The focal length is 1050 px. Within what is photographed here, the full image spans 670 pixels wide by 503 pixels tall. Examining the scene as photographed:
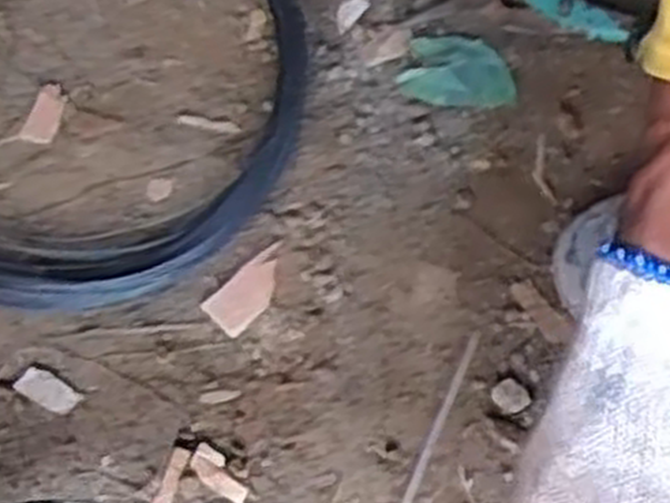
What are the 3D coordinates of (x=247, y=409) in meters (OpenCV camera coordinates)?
(-0.046, 0.084, 0.557)

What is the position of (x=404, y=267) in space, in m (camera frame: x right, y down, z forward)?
(0.039, 0.009, 0.594)

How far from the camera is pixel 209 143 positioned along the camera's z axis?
0.616 metres

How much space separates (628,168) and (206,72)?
10.20 inches

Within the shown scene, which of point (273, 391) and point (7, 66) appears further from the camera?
point (7, 66)

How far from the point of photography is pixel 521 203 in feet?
2.011

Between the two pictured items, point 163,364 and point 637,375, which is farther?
point 163,364

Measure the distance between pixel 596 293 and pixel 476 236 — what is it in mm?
231

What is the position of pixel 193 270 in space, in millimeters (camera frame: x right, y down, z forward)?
(-79, 11, 579)

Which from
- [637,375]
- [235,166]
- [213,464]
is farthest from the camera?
[235,166]

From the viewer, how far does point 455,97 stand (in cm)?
64.0

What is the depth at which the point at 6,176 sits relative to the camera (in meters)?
0.603

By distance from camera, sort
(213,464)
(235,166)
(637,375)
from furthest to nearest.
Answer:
(235,166)
(213,464)
(637,375)

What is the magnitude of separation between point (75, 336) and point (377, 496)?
0.594ft

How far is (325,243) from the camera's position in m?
0.598

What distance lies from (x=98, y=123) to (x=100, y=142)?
0.013m

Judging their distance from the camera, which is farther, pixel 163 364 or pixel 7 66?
pixel 7 66

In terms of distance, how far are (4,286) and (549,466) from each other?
31.4cm

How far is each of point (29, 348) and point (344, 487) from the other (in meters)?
0.181

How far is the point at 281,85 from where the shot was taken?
24.97 inches

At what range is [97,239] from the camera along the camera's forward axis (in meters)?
0.582

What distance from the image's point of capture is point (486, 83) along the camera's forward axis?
0.641 m

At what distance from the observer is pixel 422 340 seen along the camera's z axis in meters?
0.578
